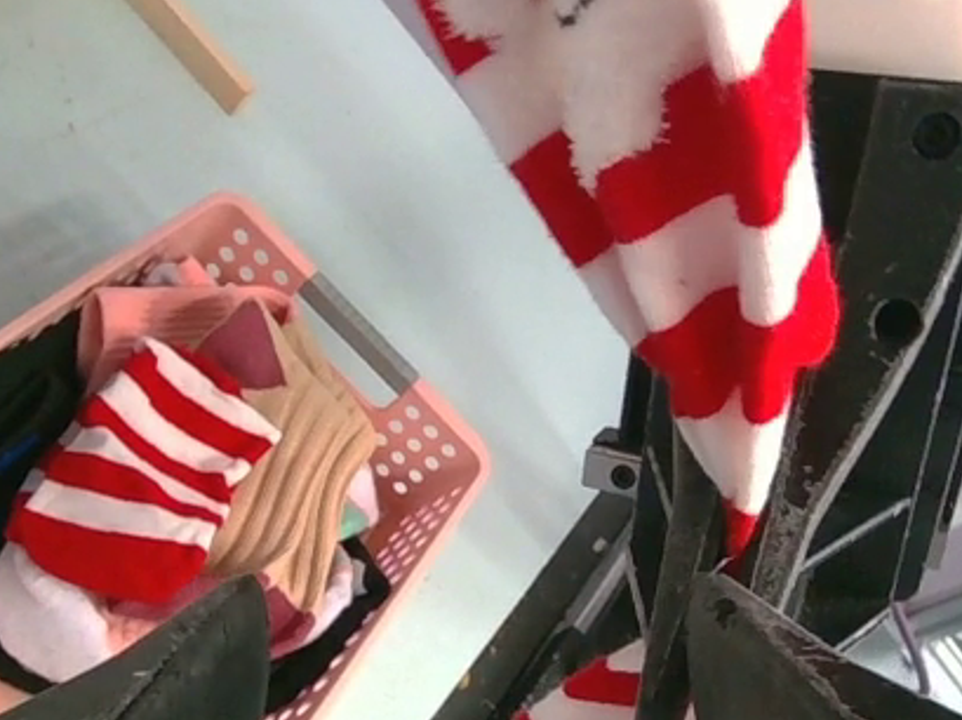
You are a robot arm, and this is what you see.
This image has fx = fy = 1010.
will need to grip the sock at (125, 507), how wide is it
(in cm) Tell me briefly. I'd say 7.3 cm.
So how far away from us is the sock at (125, 507) in this picture (cm)? Tell me briefly. Somewhere near 41.4 cm.
What's the end-to-end length of the sock at (125, 507) (cm)? Tell me briefly. around 10.9 cm
